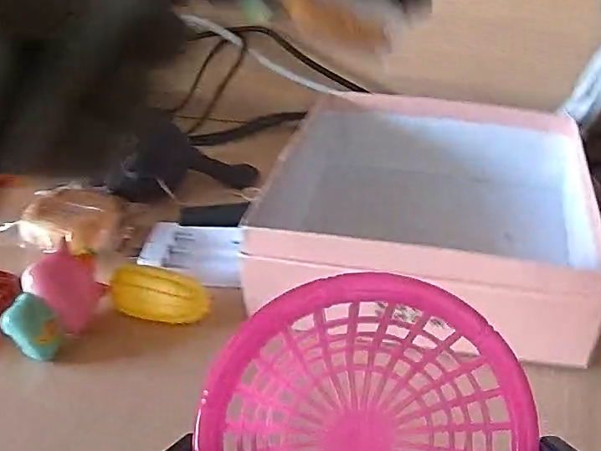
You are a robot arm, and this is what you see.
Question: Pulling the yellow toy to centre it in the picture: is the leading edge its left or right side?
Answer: right

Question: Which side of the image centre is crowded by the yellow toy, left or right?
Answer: left

